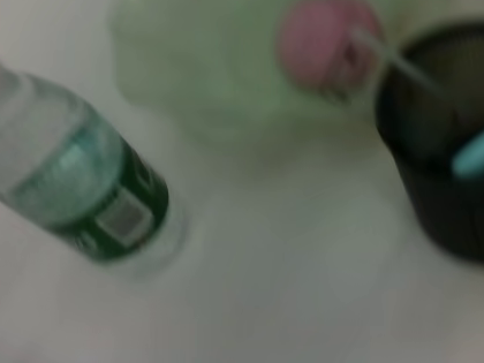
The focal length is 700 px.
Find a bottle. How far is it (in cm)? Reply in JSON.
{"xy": [50, 156], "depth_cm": 31.3}
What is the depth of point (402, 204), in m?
0.377
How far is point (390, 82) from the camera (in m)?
0.305
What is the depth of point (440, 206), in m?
0.296
